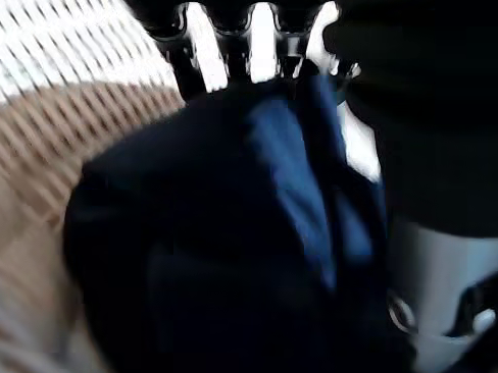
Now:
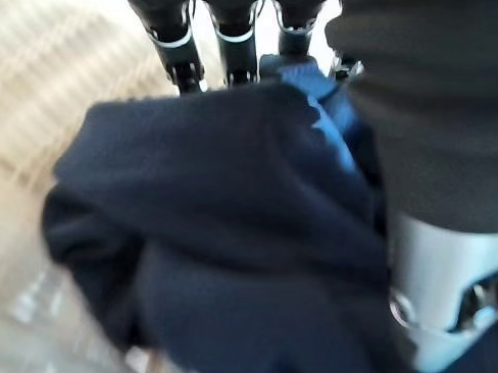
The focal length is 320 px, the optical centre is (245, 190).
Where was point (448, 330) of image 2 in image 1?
on the gripper
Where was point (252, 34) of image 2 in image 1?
moved
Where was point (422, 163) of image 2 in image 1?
on the gripper
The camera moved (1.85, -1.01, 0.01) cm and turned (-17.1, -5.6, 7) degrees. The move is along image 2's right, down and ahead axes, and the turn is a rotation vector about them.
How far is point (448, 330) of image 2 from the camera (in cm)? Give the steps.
Same point in image 1: it moves with the camera, so can't triangulate
Depth ~ 8.0 cm
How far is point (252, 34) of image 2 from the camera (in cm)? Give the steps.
Same point in image 1: it moved, so can't triangulate
Depth ~ 13.6 cm
